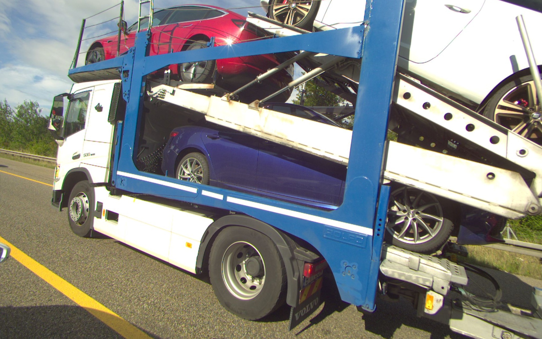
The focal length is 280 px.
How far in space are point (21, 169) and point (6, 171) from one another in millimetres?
2549

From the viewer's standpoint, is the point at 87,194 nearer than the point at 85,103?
Yes

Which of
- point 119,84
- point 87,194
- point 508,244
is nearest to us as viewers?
point 508,244

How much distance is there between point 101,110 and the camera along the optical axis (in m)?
4.74

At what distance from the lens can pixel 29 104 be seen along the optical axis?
54375mm

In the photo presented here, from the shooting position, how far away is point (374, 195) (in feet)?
7.54

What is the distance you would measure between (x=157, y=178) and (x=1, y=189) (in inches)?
305

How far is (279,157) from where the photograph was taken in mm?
3149

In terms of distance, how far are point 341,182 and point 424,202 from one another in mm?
744

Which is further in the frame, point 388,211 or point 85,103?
point 85,103

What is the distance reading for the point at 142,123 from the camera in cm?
403

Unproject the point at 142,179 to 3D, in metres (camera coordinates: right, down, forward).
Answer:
(-1.93, 0.03, 4.15)

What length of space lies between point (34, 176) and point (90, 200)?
40.8 ft

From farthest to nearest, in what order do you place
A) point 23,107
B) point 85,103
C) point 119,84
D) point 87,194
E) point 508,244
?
1. point 23,107
2. point 85,103
3. point 87,194
4. point 119,84
5. point 508,244

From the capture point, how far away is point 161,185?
3.88 m

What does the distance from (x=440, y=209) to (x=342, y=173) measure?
35.3 inches

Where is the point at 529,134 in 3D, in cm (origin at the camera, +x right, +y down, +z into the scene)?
(182, -29, 196)

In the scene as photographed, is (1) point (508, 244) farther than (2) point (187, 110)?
No

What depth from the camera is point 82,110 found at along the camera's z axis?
5.38 m

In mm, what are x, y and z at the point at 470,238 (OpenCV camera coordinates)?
(1669, 493, 2345)

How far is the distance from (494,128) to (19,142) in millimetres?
70533

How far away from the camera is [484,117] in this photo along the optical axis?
212 cm

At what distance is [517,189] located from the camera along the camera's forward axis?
6.40 feet
